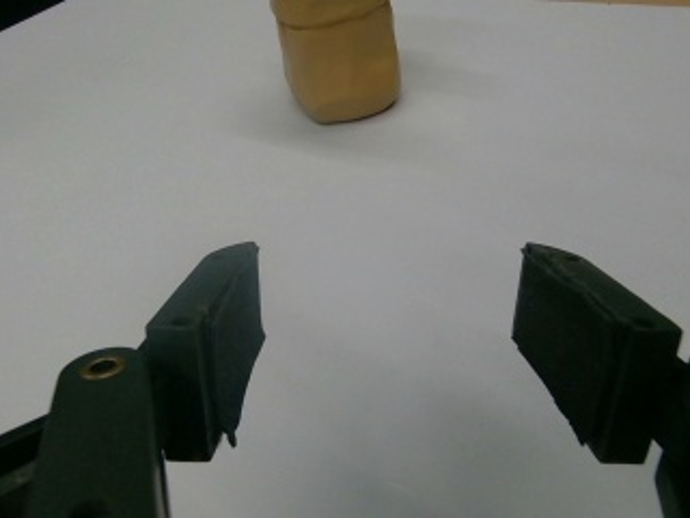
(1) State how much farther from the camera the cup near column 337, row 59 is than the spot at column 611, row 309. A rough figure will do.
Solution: 0.19 m
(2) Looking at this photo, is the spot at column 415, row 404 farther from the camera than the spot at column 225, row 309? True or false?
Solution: true
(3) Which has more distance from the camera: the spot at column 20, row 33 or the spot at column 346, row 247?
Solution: the spot at column 20, row 33
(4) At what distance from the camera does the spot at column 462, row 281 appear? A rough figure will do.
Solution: 0.19 m
